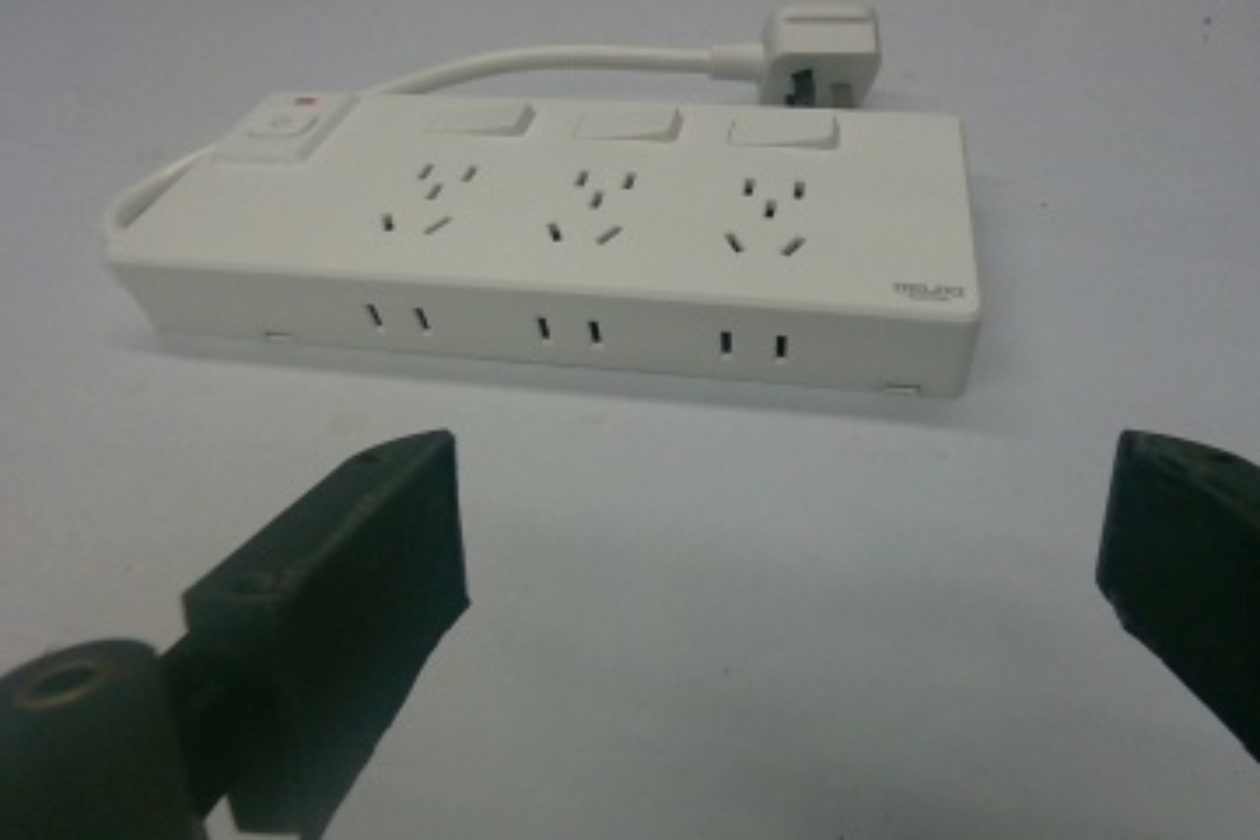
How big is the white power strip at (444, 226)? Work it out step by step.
Actual size ~ 21.0 cm
Edges: (150, 209), (971, 257)
Size in the image = sqrt((971 - 150)**2 + (257 - 209)**2) = 822 px
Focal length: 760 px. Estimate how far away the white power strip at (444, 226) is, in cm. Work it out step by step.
Depth = focal length * actual size / size in the image = 760 * 21.0 / 822 = 19.4 cm
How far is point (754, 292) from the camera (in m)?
0.17
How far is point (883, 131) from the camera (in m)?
0.21
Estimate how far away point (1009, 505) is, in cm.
16.0
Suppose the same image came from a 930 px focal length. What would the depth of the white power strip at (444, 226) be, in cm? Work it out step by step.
Depth = focal length * actual size / size in the image = 930 * 21.0 / 822 = 23.8 cm
